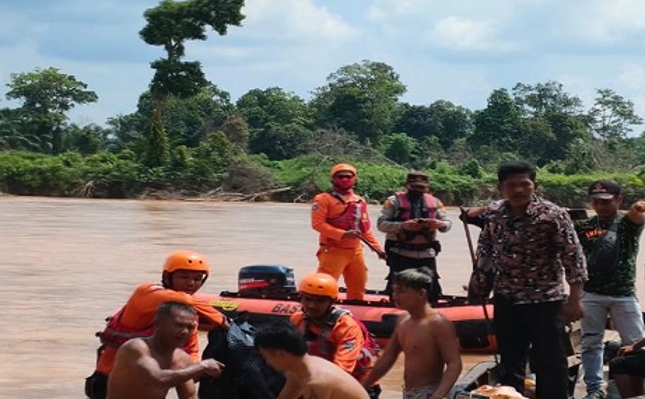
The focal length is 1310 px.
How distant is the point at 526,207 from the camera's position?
285 inches

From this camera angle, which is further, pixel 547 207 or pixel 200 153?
pixel 200 153

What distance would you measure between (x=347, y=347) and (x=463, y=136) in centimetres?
6098

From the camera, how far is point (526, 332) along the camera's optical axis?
7.42 meters

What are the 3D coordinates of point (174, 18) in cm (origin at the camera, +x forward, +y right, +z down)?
(5010, -560, -682)

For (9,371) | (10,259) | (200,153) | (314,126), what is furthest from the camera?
(314,126)

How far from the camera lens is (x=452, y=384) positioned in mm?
7058

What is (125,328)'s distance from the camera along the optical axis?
281 inches

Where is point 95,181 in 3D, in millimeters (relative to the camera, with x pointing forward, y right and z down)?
(49171, -8413, -672)

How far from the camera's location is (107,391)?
703 centimetres

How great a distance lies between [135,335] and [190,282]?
18.0 inches

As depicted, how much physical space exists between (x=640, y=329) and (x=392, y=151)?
2022 inches

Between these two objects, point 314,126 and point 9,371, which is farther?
point 314,126

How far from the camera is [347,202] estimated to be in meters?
11.5

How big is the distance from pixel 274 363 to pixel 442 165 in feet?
157

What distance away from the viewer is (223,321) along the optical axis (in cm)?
720

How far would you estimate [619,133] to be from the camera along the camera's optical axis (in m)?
67.7

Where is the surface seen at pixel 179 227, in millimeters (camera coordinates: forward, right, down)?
(31417, -3394, 667)

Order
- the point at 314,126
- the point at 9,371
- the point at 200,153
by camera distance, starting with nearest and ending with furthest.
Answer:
the point at 9,371, the point at 200,153, the point at 314,126

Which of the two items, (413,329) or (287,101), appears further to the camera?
(287,101)

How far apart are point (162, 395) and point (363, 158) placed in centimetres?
4847

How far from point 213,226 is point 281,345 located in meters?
26.1

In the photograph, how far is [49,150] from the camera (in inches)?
2475
